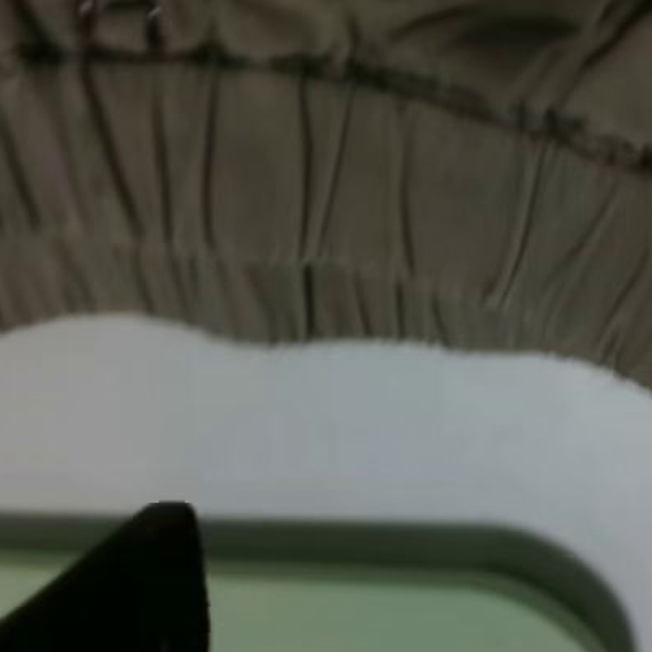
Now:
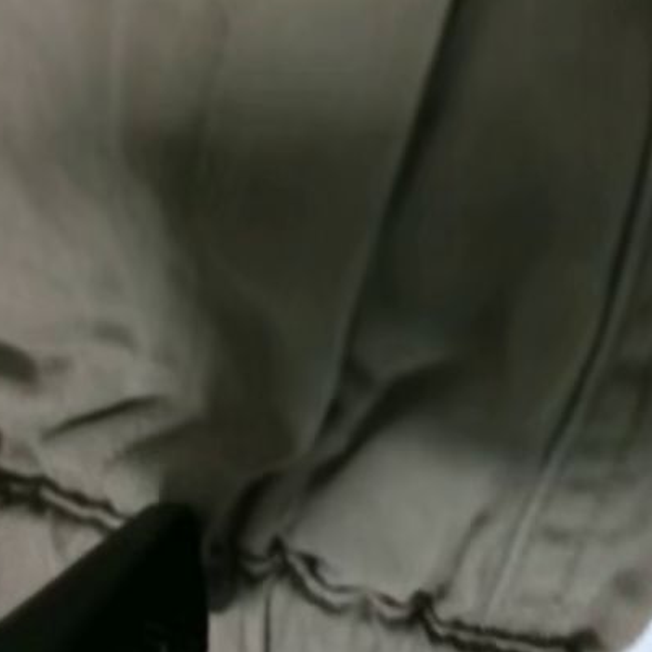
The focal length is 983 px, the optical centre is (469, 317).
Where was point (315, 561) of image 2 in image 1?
[579, 124]
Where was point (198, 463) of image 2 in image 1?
[508, 46]
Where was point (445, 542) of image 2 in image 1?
out of view
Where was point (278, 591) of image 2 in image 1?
[550, 146]
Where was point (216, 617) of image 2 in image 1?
[504, 162]
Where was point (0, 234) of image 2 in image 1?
out of view
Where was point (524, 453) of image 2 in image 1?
out of view
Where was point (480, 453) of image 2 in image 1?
out of view
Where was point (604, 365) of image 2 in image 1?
out of view
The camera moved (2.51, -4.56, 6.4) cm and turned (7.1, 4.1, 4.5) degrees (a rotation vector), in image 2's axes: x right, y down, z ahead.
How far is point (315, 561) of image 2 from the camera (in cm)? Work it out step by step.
Same point in image 1: (579, 124)
Lens distortion: small
Without the rotation = (579, 124) rotated by (-7.1, -4.1, -4.5) degrees = (497, 244)
Parallax in y = 244 - 561 = -317 px
Pixels from centre = 244 - 317 = -73 px
Depth = (focal length * move down - pixels from centre * move ahead) / parallax = (983 * (-4.56) - (-73) * 6.4) / (-317) = (-4482.48 - (-467.2)) / (-317) = -4015.28 / (-317) = 12.7 cm
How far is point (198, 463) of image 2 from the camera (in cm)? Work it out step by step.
Same point in image 1: (508, 46)
Lens distortion: small
Without the rotation = (508, 46) rotated by (-7.1, -4.1, -4.5) degrees = (421, 174)
Parallax in y = 174 - 463 = -289 px
Pixels from centre = 174 - 317 = -143 px
Depth = (focal length * move down - pixels from centre * move ahead) / parallax = (983 * (-4.56) - (-143) * 6.4) / (-289) = (-4482.48 - (-915.2)) / (-289) = -3567.28 / (-289) = 12.3 cm
